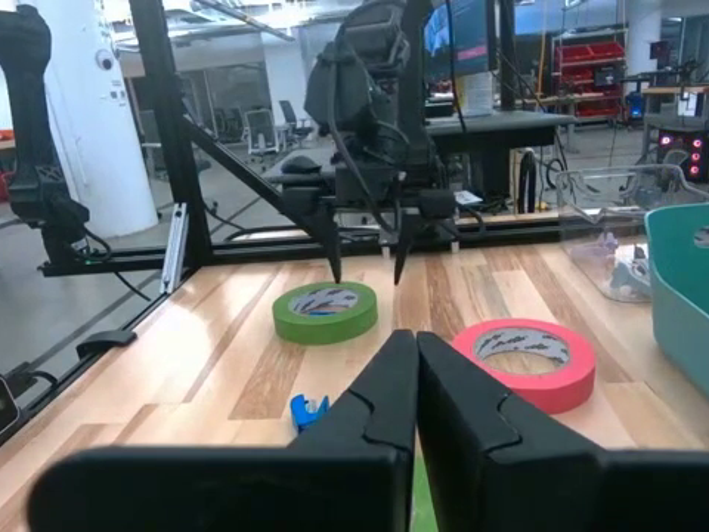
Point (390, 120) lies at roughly 50 centimetres from the camera.
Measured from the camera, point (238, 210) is 422 centimetres away.
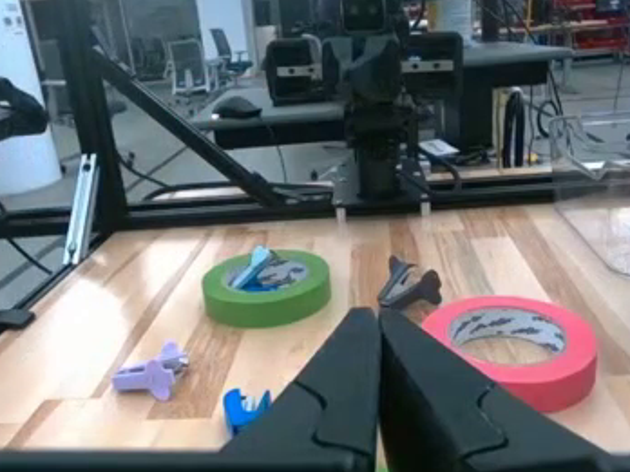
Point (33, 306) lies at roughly 59 centimetres from the camera.
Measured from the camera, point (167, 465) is 4 centimetres away.
